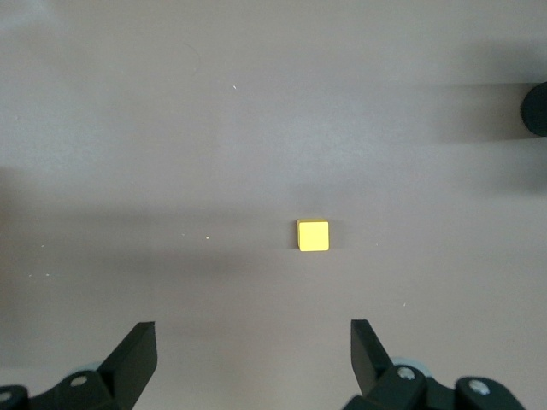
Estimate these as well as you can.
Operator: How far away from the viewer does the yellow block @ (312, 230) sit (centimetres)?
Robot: approx. 56.2 centimetres
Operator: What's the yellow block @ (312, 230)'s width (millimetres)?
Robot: approx. 52 millimetres
